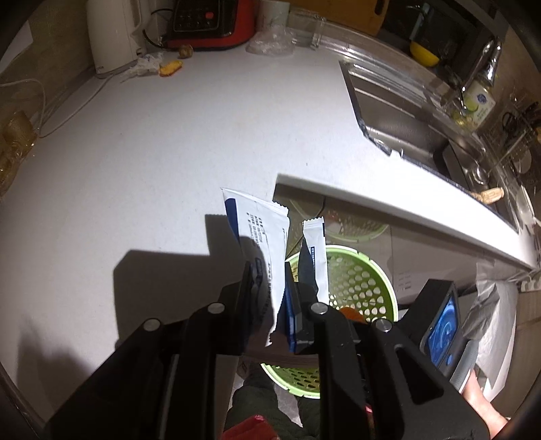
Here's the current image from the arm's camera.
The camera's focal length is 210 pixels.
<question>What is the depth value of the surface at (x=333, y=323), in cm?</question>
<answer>6.6 cm.</answer>
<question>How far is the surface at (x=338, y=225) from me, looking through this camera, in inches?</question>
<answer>11.8 in.</answer>
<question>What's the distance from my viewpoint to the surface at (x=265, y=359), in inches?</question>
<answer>3.9 in.</answer>
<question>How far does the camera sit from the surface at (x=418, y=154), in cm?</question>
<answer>57.3 cm.</answer>
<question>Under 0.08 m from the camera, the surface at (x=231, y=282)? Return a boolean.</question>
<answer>False</answer>
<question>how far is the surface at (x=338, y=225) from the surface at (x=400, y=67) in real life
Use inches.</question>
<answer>25.1 in.</answer>
